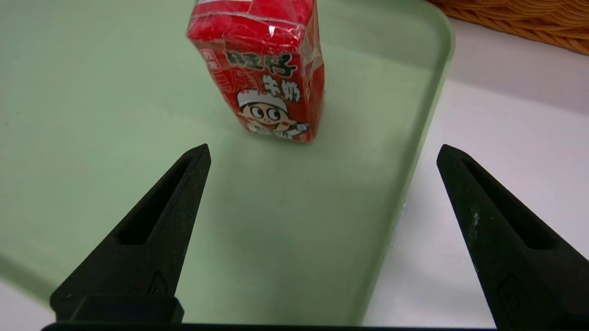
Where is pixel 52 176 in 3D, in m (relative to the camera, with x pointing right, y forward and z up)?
(-0.175, 0.211, -0.007)

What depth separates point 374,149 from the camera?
0.612 ft

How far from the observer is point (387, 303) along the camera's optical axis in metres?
0.17

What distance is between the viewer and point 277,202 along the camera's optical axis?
7.31 inches

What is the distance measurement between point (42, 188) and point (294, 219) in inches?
7.16

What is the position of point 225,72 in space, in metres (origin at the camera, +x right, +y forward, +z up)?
(-0.032, 0.135, 0.043)

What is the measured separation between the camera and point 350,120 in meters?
0.19

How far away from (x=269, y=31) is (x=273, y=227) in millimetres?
113

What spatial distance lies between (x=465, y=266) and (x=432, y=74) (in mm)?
120

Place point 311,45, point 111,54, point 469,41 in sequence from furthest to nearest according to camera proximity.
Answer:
1. point 111,54
2. point 469,41
3. point 311,45

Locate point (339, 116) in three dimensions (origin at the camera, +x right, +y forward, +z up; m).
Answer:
(0.028, 0.195, 0.034)

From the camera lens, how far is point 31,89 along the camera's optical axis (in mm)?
234

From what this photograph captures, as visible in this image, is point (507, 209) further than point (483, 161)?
No

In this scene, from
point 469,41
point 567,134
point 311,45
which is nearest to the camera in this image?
point 311,45

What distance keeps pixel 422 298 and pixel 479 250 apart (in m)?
0.09

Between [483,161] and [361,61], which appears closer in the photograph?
[483,161]

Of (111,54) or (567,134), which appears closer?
(567,134)

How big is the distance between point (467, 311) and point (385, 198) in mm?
73

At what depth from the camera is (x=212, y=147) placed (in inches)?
7.91

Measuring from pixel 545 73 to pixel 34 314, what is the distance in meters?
0.36

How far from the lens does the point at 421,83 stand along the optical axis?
0.19 meters

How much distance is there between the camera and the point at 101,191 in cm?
20.3

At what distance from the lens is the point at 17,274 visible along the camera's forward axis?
194 millimetres
